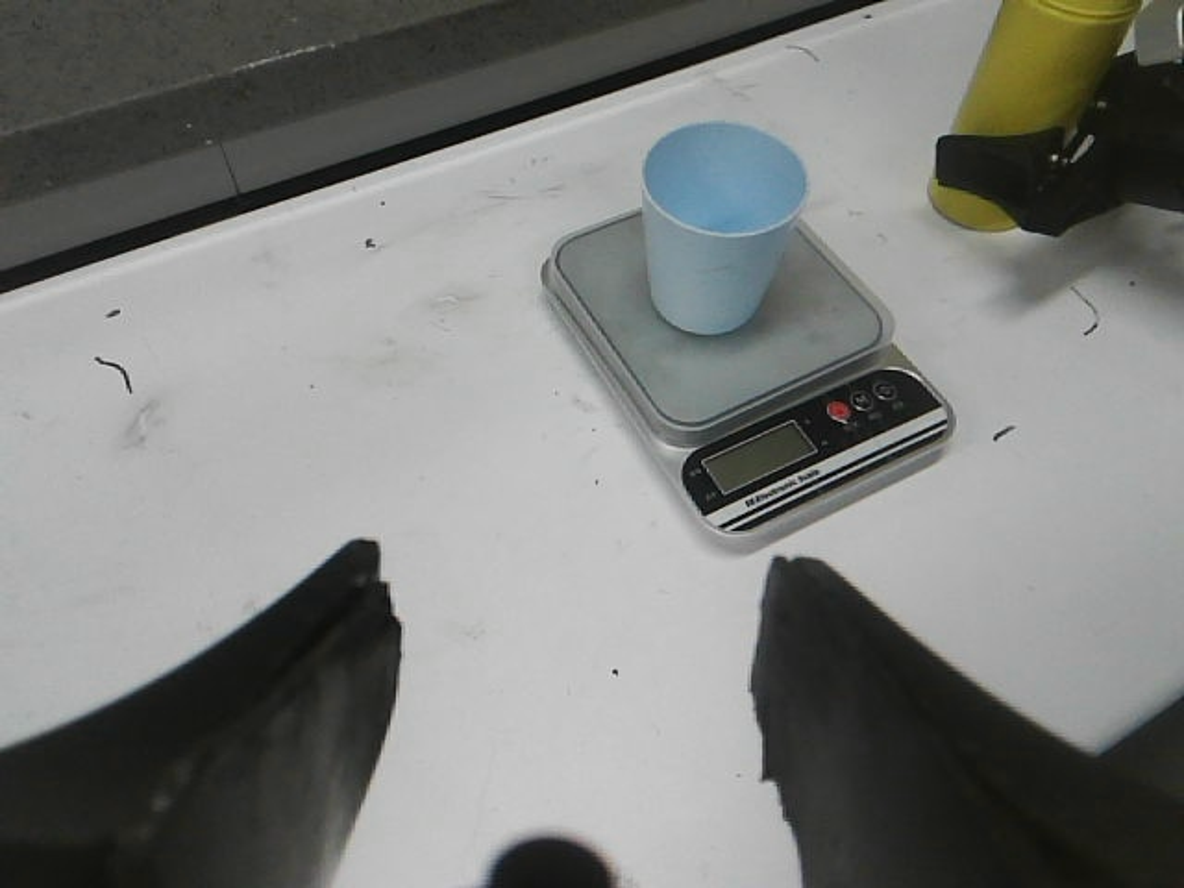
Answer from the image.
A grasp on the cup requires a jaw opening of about 0.066 m.
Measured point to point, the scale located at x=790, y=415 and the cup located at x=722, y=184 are 0.119 m apart.
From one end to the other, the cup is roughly 0.099 m.
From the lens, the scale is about 0.452 m away.
